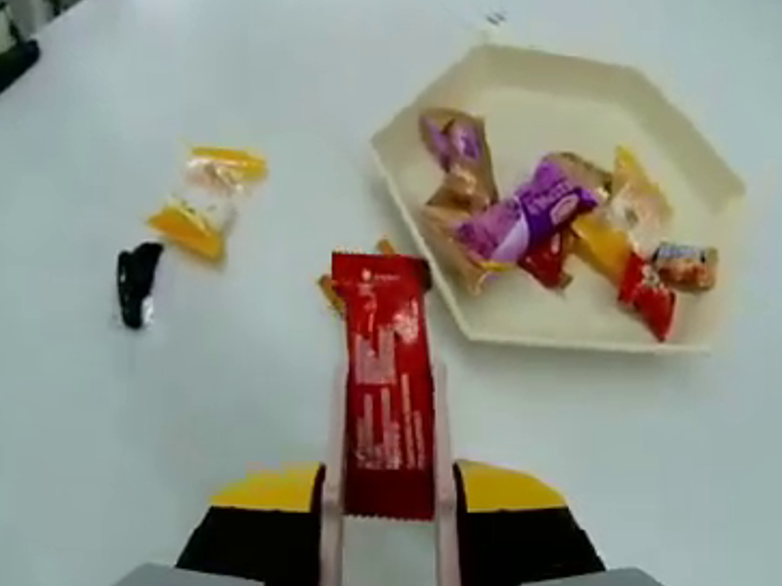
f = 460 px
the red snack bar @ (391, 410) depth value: 5 inches.
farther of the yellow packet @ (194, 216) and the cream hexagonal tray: The cream hexagonal tray.
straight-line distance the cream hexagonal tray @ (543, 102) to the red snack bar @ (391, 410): 9 inches.
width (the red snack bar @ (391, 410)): 1 inch.
